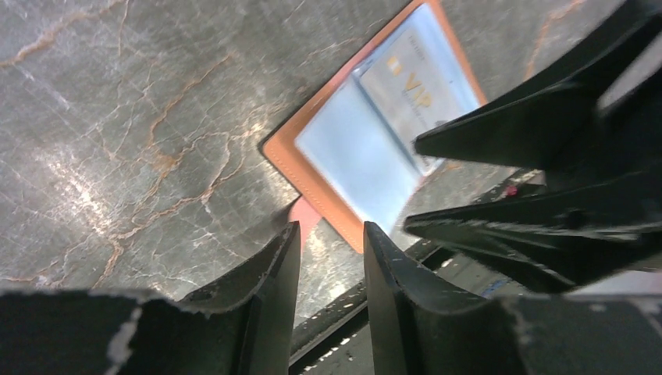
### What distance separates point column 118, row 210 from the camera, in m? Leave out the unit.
0.170

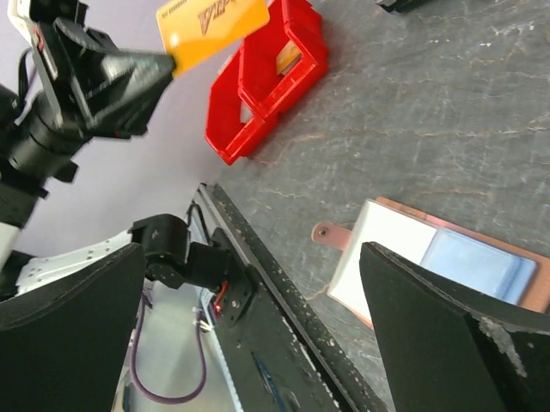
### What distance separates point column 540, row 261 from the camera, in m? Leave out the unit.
0.227

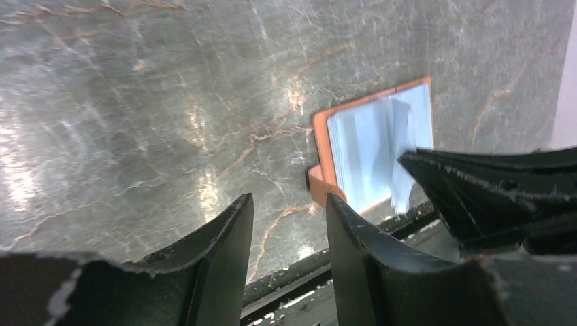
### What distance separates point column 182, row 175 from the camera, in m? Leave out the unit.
0.180

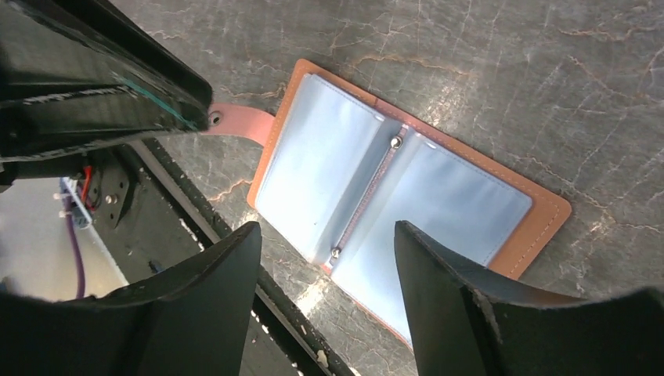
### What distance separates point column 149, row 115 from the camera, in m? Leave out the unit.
0.147

